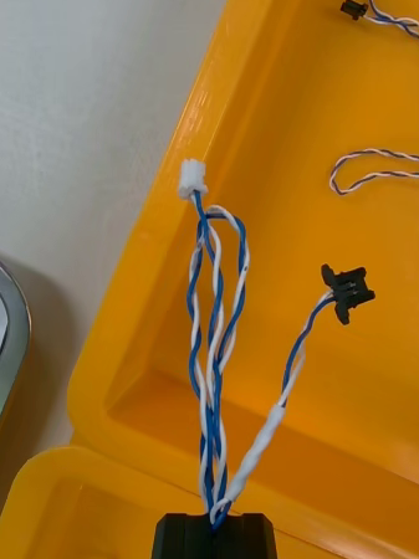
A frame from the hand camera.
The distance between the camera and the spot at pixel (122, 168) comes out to 26cm.
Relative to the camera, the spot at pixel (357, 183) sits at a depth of 24cm.
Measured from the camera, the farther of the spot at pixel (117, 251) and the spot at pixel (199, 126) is the spot at pixel (117, 251).
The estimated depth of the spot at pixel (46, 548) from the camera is 27cm.
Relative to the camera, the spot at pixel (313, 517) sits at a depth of 20cm.
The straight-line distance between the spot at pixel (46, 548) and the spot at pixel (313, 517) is 16cm.
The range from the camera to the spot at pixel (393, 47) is 24cm.
